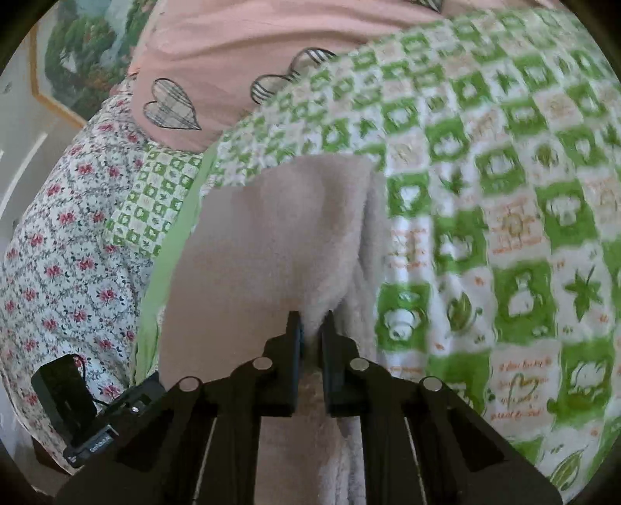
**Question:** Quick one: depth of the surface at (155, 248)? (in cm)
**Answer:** 58.2 centimetres

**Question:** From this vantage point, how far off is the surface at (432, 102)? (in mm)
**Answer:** 172 millimetres

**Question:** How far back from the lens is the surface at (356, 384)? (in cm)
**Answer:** 7.4 centimetres

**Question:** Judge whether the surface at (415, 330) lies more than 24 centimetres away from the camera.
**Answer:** no

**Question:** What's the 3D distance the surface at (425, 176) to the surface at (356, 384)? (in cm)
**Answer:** 16.3 centimetres

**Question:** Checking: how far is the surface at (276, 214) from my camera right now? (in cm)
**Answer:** 17.1 centimetres

